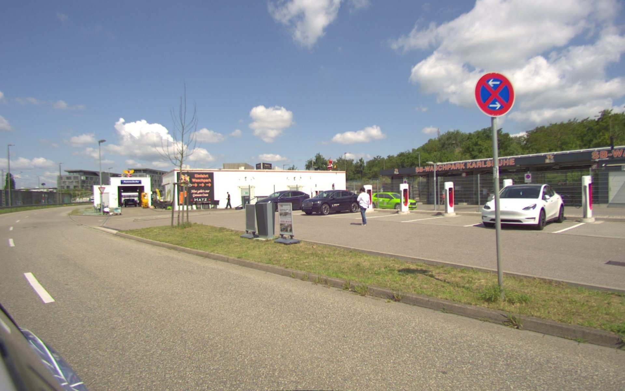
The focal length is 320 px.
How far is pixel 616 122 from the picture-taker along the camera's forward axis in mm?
64506

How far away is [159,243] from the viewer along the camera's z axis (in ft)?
36.6

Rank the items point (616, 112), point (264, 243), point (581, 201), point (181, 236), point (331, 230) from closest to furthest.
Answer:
point (264, 243)
point (181, 236)
point (331, 230)
point (581, 201)
point (616, 112)

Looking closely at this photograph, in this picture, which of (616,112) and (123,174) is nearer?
(123,174)

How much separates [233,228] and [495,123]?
1322cm

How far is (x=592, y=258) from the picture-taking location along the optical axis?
7.25 metres

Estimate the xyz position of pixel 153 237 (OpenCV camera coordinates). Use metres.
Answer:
(-6.01, 1.63, 12.66)

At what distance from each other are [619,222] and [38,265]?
19538 mm

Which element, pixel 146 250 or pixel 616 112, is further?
pixel 616 112

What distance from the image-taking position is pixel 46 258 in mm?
9207

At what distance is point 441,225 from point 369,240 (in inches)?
194

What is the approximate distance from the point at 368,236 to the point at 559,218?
8.30 m

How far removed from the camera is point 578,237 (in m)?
9.71

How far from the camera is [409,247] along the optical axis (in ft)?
29.0

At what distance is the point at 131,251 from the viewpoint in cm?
1020

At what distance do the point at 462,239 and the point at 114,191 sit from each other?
5151cm

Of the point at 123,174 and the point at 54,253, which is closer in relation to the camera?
the point at 54,253

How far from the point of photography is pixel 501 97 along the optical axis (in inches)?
170

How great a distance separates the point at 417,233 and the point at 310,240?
4.08 metres

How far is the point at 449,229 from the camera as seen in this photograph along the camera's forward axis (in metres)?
12.7

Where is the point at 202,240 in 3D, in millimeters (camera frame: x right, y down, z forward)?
(-3658, 1555, 11351)

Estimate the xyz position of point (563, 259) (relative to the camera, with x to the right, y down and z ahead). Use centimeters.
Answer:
(560, 138, 710)

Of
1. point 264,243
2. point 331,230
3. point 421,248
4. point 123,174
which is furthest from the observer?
point 123,174
